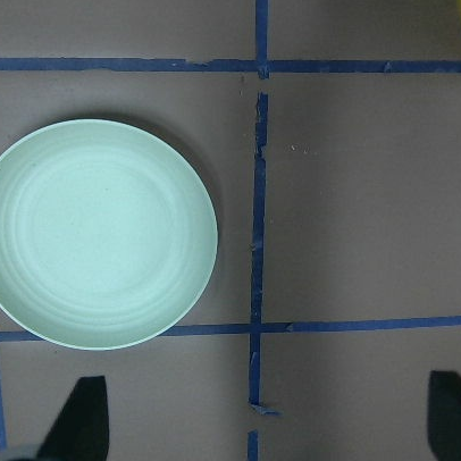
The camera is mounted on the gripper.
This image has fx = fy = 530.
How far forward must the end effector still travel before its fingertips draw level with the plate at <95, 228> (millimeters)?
Looks like 299 millimeters.
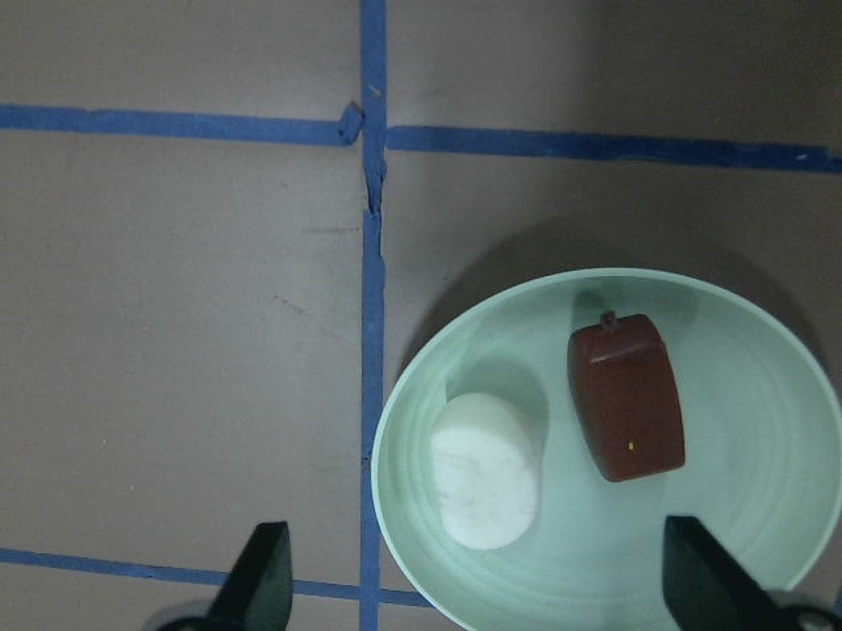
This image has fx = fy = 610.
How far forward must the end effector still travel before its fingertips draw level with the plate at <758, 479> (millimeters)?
Looks like 112 millimeters.
